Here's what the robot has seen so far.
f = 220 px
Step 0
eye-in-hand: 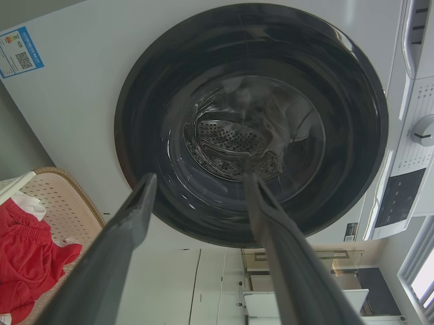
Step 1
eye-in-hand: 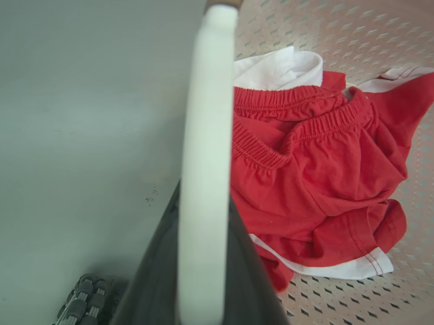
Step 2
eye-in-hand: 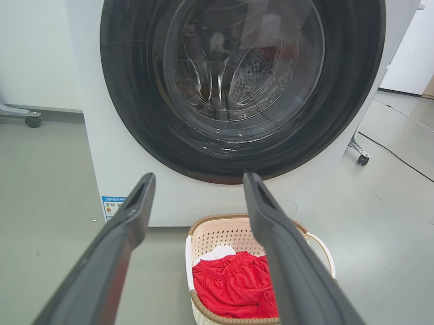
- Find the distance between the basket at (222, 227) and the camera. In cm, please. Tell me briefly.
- The camera is 54.5 cm from the basket at (222, 227).
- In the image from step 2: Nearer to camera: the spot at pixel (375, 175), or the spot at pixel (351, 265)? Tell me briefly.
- Going with the spot at pixel (351, 265).
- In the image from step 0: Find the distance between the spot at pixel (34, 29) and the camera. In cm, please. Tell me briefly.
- It's 34.8 cm away.
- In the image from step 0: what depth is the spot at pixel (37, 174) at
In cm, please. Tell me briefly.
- The depth is 34.9 cm.
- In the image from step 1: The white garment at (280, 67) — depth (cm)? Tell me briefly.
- Depth: 17.8 cm.
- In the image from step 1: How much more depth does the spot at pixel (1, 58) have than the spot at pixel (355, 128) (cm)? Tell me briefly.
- Just about 11.1 cm.
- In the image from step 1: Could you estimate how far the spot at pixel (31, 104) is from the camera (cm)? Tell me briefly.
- The camera is 29.8 cm from the spot at pixel (31, 104).
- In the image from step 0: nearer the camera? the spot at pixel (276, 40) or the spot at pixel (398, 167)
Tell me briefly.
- Pretty sure it's the spot at pixel (276, 40).
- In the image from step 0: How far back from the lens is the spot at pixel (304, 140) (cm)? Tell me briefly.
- It's roughly 42.4 cm from the lens.
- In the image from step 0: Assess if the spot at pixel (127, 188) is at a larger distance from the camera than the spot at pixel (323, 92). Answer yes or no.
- yes
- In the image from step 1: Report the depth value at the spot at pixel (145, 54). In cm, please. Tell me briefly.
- 34.7 cm, roughly.
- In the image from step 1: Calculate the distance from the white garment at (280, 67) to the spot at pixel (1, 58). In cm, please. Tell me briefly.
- 38.2 cm
